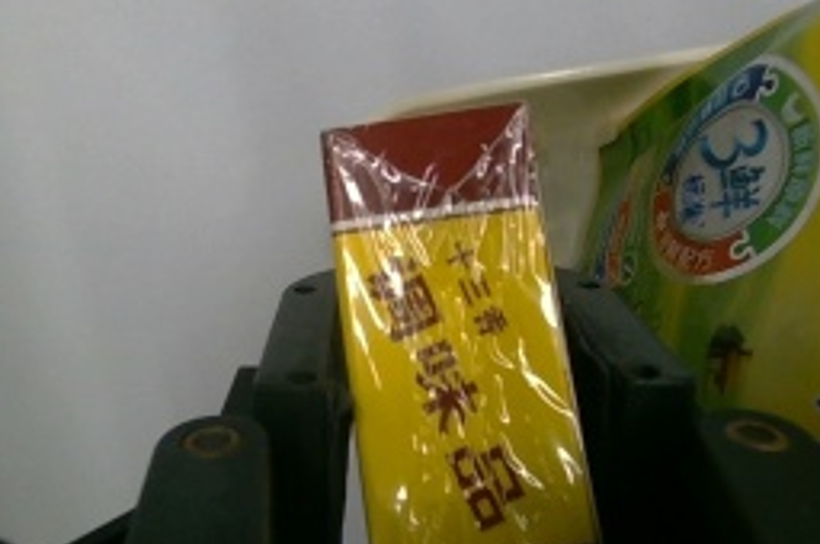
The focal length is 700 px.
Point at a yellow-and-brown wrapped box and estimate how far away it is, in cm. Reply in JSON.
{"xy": [456, 376], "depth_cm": 7.8}
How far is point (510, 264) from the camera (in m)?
0.08
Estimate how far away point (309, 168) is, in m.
0.20
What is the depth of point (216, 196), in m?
0.20
